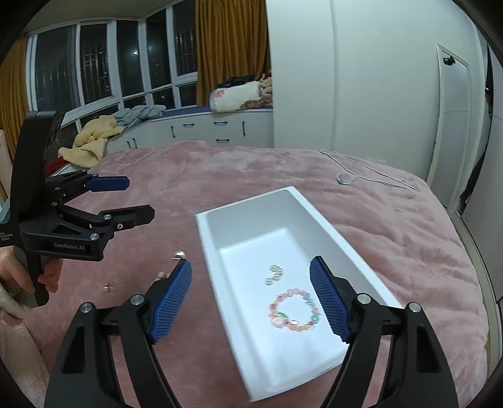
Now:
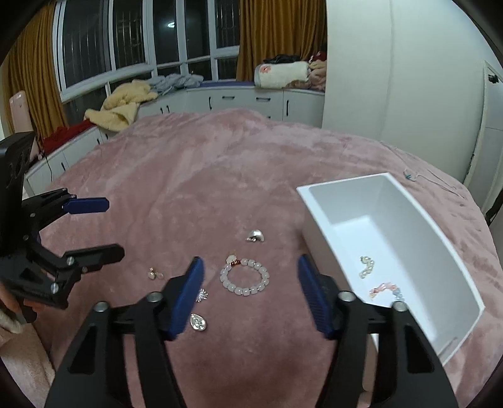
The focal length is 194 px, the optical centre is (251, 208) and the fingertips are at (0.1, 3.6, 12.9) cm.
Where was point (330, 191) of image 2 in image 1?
[228, 213]
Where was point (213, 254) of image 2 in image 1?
[147, 271]
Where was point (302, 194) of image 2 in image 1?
[199, 220]
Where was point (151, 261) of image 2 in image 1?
[106, 279]
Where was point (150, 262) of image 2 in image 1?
[105, 280]
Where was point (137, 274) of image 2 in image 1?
[97, 288]
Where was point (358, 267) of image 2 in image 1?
[265, 275]
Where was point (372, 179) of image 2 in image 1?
[276, 194]
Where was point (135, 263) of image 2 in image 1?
[96, 281]
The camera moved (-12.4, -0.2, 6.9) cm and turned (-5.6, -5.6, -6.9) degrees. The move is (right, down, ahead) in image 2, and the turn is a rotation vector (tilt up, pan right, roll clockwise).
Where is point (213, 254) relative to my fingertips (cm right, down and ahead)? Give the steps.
In image 1: (147, 271)
Lens distortion: too large to triangulate
Depth ≈ 28.6 cm
Right of the camera ≈ -5.8 cm
Down from the camera ≈ 7.0 cm
From the fingertips = (right, down, depth) − fingertips = (-5.8, 7.0, 28.6) − (0.1, 3.6, 12.9) = (-5.9, 3.4, 15.7) cm
Between the fingers? no
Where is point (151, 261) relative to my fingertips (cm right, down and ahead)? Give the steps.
In image 1: (106, 279)
Lens distortion: too large to triangulate
Depth ≈ 26.0 cm
Right of the camera ≈ -15.3 cm
Down from the camera ≈ 8.1 cm
From the fingertips = (right, down, depth) − fingertips = (-15.3, 8.1, 26.0) − (0.1, 3.6, 12.9) = (-15.4, 4.5, 13.1) cm
Between the fingers? no
